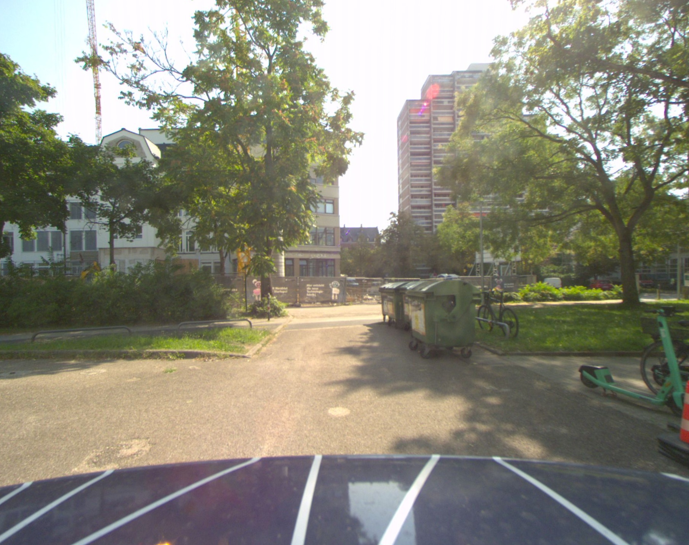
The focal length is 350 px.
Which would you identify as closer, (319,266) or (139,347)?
(139,347)

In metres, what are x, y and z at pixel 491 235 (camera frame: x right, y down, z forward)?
(8.13, -2.05, 20.22)

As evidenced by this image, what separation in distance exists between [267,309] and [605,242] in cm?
2159

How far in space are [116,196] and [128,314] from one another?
4.51 meters

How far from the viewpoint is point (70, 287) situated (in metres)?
11.6

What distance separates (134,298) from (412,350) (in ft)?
33.4

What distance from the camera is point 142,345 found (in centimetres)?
719

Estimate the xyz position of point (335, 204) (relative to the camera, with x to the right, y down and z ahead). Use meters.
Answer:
(-1.39, -8.96, 46.19)

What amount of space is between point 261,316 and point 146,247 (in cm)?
3477

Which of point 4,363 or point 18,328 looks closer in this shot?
point 4,363

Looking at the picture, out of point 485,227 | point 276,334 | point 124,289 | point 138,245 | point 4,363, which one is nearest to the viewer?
point 4,363

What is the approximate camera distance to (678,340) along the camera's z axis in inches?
159

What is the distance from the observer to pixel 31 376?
5.63 meters

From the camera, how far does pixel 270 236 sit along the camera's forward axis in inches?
492

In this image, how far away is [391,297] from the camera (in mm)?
11122

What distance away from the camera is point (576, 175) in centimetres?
1516

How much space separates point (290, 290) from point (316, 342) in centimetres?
1434

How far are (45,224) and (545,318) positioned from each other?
56.3 ft

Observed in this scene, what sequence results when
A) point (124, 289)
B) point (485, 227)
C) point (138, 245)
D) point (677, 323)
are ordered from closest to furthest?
1. point (677, 323)
2. point (124, 289)
3. point (485, 227)
4. point (138, 245)

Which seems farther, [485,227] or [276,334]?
[485,227]

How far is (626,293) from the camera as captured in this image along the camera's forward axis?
622 inches

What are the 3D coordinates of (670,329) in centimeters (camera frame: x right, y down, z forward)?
(349, 62, 401)

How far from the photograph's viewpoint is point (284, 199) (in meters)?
11.3
